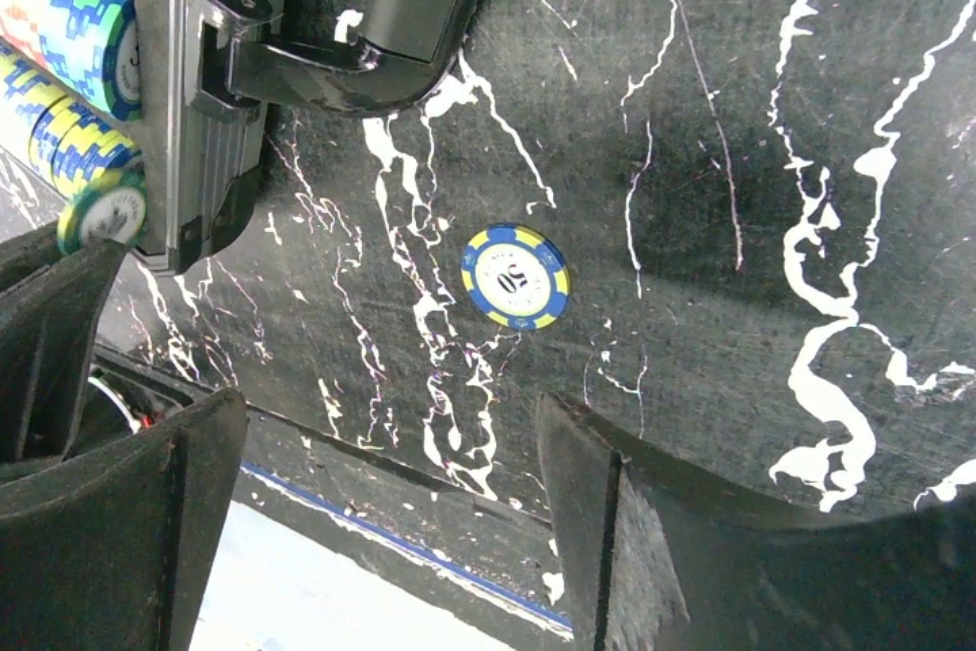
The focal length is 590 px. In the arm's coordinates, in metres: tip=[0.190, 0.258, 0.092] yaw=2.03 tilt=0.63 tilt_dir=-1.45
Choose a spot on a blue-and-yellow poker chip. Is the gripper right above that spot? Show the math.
Blue-and-yellow poker chip: at (515, 274)
Where the gripper would land: (519, 267)
Error right in the picture ≈ -0.001 m
Error up in the picture ≈ -0.003 m
Picture right, in the arm's axes = (cos(yaw), sin(yaw)) = (cos(2.03), sin(2.03)) = (-0.443, 0.896)
Picture up, in the arm's axes = (-sin(yaw), cos(yaw)) = (-0.896, -0.443)
Move = error right × picture right + error up × picture up = -0.001 × (-0.443, 0.896) + (-0.003) × (-0.896, -0.443) = (0.003, 0.000) m
Target = tip + move = (0.190, 0.258) + (0.003, 0.000) = (0.193, 0.258) m
Length of the move = √(0.003² + 0.000²) = 0.003 m
Lined up (within 0.02 m)? 0.003 < 0.02, so yes
